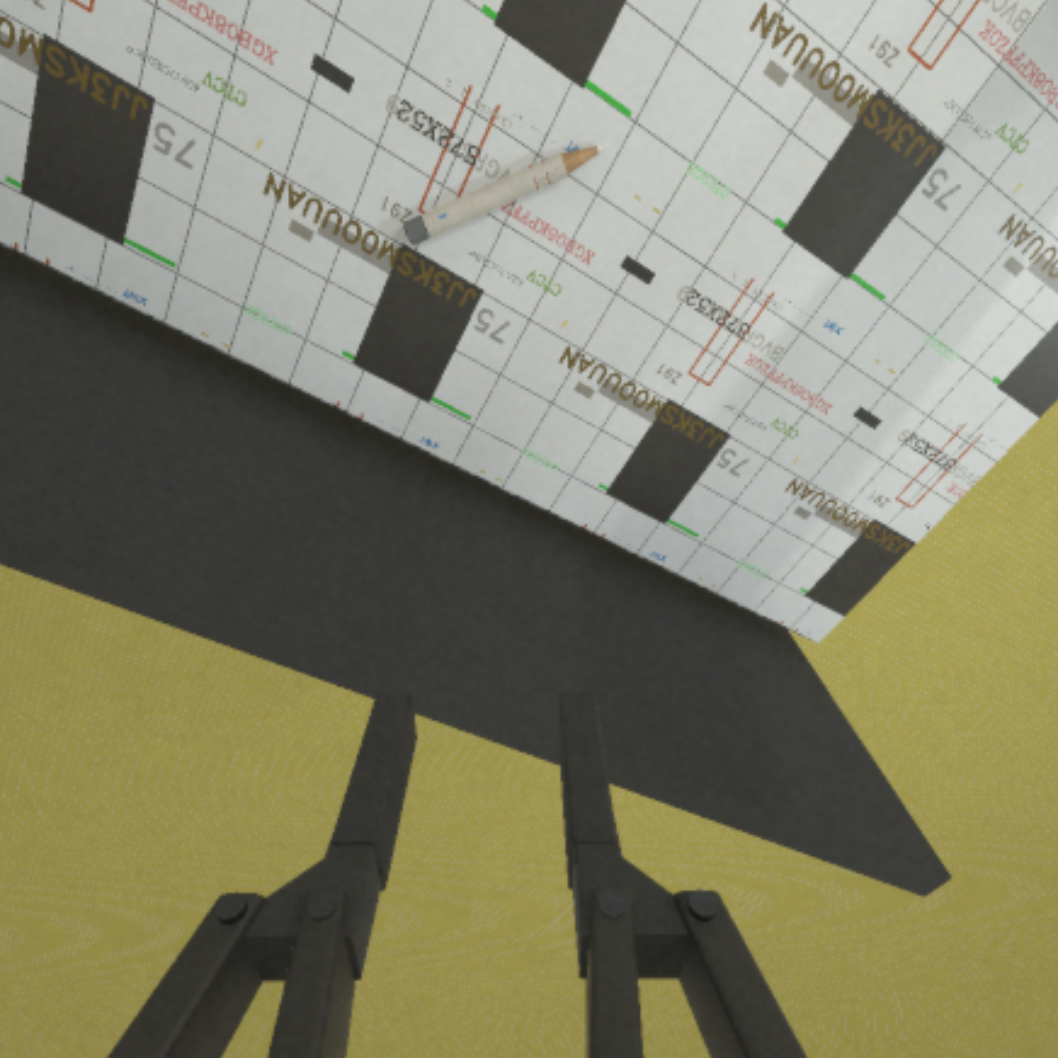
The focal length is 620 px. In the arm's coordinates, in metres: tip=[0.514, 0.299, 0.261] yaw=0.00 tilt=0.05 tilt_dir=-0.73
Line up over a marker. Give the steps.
Marker: at (498, 192)
Spot straight below the gripper: (493, 407)
Offset right in the image ~ 0.007 m
Offset up in the image ~ 0.112 m
Image right, in the arm's axes = (cos(yaw), sin(yaw)) = (cos(0.00), sin(0.00)) = (1.000, 0.000)
Image up, in the arm's axes = (-sin(yaw), cos(yaw)) = (0.000, 1.000)
Move = offset right * image right + offset up * image up = 0.007 * (1.000, 0.000) + 0.112 * (0.000, 1.000) = (0.007, 0.112) m
Target = tip + move = (0.514, 0.299) + (0.007, 0.112) = (0.521, 0.411) m
Length of the move = sqrt(0.007**2 + 0.112**2) = 0.112 m
Lined up before the move (within 0.02 m)? 0.112 >= 0.02, so no
